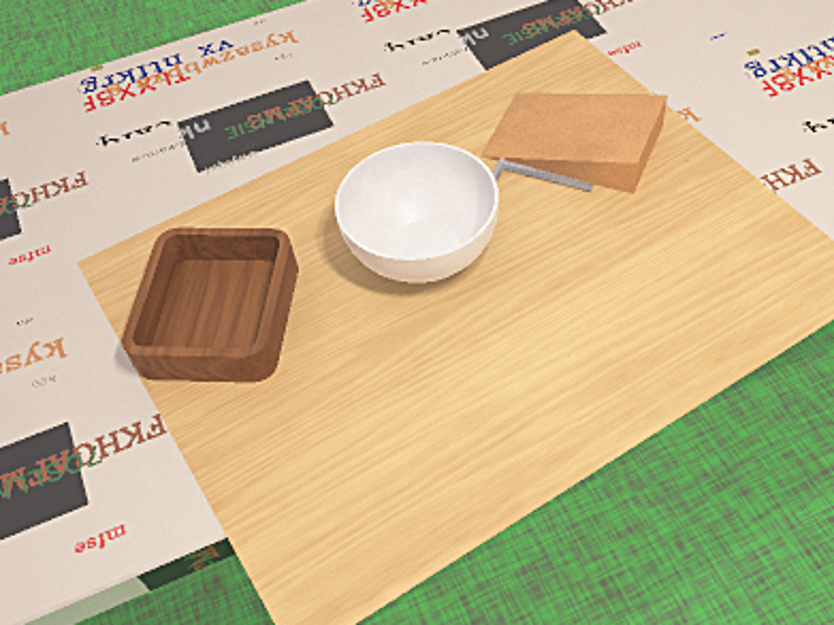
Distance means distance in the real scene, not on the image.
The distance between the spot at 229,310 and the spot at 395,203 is 6.0 in.
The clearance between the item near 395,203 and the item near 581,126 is 2.4 in.
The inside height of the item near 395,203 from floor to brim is 2.1 in.
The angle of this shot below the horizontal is 51 deg.
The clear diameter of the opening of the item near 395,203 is 4.5 in.
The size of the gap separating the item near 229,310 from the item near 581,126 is 7.1 in.
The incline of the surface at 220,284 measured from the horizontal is 0 deg.
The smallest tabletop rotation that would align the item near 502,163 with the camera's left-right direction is 25 deg.
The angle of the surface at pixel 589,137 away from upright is 76 deg.
